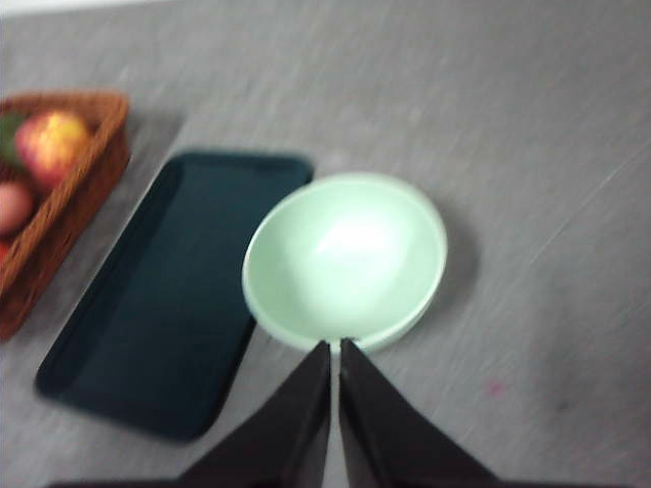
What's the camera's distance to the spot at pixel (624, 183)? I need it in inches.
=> 13.6 inches
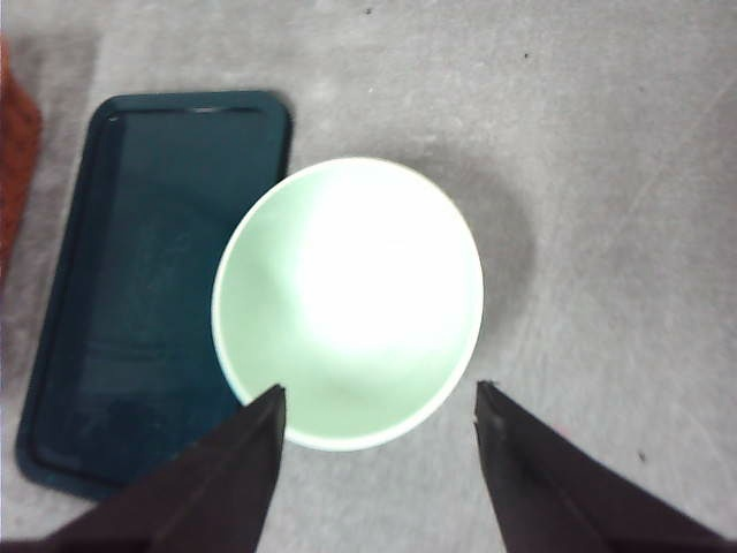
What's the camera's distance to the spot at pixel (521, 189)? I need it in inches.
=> 11.2 inches
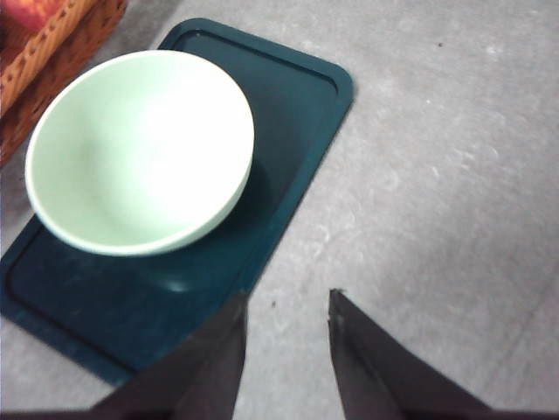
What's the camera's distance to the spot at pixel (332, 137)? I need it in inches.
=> 11.4 inches
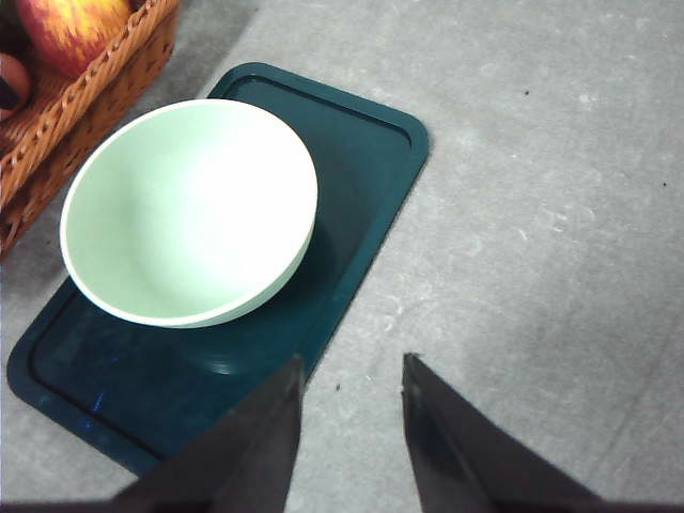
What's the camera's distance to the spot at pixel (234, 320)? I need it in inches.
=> 11.3 inches
